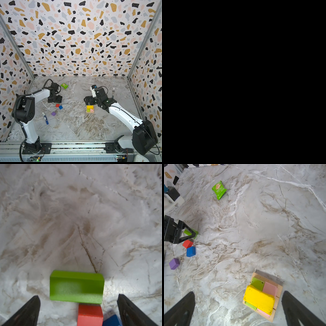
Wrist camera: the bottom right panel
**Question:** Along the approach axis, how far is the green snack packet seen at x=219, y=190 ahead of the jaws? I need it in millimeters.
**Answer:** 379 mm

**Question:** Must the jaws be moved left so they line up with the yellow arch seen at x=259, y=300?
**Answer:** no

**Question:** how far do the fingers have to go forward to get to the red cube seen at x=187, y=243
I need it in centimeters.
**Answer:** 26 cm

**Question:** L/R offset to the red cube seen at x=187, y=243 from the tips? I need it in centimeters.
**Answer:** left: 20 cm

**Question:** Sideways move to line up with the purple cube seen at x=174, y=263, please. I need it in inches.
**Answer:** left: 9 in

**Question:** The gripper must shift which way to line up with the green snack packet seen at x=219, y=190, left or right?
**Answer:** left

